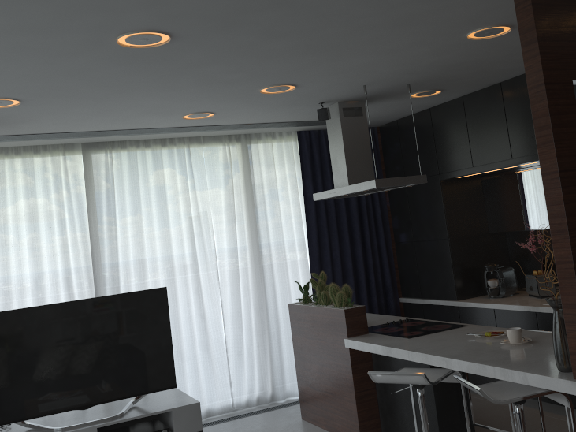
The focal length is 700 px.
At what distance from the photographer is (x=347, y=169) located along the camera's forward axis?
5.51 metres

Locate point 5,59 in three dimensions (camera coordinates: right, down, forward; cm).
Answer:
(-136, -75, 336)

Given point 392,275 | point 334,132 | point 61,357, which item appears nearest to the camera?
point 61,357

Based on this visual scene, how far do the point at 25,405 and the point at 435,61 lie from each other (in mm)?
3446

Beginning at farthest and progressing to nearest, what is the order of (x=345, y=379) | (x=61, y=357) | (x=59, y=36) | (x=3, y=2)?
(x=345, y=379)
(x=61, y=357)
(x=59, y=36)
(x=3, y=2)

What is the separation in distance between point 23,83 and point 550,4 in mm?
2789

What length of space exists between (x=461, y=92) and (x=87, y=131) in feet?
10.1

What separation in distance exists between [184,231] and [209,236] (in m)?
0.23

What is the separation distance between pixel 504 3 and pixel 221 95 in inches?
83.4

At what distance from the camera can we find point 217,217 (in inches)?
260

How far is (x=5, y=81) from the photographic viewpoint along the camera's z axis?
12.4ft

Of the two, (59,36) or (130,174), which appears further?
(130,174)

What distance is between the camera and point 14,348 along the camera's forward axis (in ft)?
15.2

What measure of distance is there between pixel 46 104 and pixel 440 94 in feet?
10.2

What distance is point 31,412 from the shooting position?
465 centimetres

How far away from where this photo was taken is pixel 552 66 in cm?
309

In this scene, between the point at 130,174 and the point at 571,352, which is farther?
the point at 130,174

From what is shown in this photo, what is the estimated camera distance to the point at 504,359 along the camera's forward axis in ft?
12.2

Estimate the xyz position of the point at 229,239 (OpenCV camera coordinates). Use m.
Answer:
(-0.55, 0.21, 6.64)

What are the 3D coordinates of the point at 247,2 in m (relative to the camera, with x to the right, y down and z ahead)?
(-0.17, -0.91, 2.92)

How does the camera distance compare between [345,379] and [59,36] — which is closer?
[59,36]

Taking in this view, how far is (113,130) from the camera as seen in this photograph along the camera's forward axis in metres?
5.64

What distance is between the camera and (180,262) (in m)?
6.45
